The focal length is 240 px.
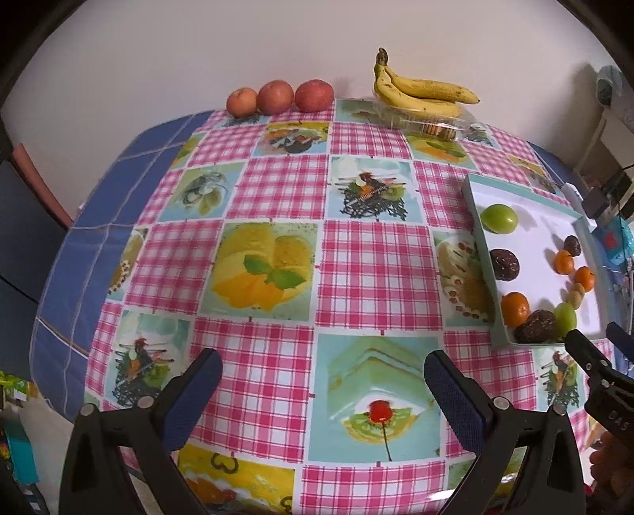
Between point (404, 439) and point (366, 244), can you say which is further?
point (366, 244)

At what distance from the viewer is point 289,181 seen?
304 mm

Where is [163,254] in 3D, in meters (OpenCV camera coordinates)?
(-0.201, -0.031, 0.261)

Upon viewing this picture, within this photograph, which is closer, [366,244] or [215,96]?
[366,244]

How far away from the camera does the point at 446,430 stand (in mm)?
162

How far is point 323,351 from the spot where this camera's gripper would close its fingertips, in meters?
0.079

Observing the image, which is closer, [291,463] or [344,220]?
[291,463]

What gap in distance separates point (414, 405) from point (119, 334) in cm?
32.8

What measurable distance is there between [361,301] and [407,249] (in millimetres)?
80

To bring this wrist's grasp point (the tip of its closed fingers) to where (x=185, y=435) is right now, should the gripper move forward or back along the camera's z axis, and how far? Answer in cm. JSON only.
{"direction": "back", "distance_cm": 6.7}

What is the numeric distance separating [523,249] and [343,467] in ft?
1.074

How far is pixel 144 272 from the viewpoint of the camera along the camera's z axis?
250 millimetres

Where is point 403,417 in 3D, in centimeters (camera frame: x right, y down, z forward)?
(6.9, 11.7, 17.3)

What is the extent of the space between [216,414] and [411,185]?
1.131 feet

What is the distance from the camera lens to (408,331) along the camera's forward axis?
0.210 metres

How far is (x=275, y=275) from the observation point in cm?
24.1

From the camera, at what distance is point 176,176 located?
333 mm

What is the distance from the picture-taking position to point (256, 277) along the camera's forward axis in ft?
0.789

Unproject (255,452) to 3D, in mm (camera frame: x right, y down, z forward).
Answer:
(-55, 145, 161)

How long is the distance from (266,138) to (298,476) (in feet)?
1.471

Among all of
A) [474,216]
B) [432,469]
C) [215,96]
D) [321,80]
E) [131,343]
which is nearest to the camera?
[432,469]

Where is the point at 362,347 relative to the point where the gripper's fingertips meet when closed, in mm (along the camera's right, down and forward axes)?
(36, 25, 75)

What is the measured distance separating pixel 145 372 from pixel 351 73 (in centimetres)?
62.4

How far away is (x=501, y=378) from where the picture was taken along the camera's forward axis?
17.8cm

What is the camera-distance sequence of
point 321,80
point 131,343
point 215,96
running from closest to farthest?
point 131,343 → point 321,80 → point 215,96

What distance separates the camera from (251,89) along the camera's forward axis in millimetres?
380

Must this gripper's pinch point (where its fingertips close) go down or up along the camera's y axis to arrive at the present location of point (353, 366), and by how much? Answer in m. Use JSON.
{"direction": "down", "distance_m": 0.040}
